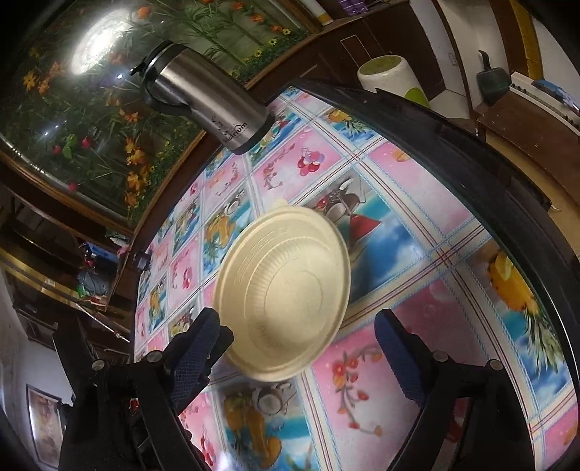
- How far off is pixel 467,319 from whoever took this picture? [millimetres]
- About 110mm.
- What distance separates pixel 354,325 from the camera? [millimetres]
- About 163mm.
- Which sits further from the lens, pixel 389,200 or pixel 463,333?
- Pixel 389,200.
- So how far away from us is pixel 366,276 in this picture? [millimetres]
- About 173mm.
